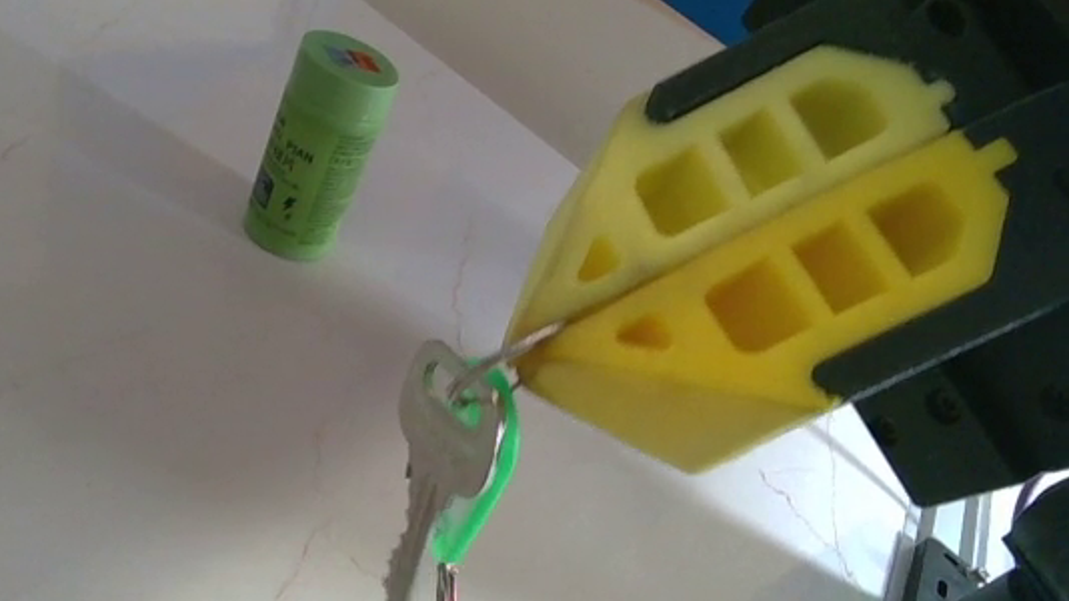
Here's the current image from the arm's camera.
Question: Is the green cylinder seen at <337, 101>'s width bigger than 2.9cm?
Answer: Yep.

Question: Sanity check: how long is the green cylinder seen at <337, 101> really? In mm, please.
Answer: 113mm.

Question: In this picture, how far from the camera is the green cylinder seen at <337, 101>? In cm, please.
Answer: 36.1cm.

